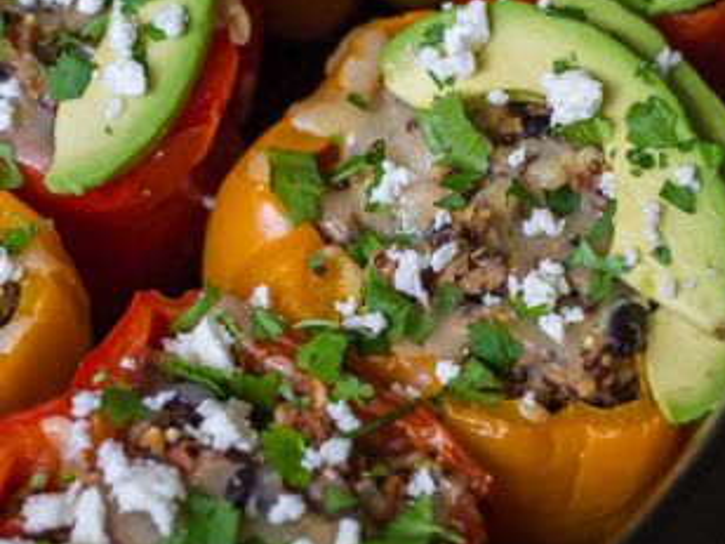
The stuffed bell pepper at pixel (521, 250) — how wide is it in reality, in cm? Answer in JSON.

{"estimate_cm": 8.1}

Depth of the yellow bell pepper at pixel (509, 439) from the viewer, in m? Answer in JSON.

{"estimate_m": 0.398}

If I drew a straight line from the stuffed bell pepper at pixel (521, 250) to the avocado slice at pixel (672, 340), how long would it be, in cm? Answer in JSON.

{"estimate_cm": 2.8}

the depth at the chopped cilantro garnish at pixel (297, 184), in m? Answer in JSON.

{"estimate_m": 0.421}

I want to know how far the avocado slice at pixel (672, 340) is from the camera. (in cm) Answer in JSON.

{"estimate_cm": 40.2}

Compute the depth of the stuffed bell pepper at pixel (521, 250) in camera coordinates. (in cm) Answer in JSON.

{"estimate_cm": 41.2}

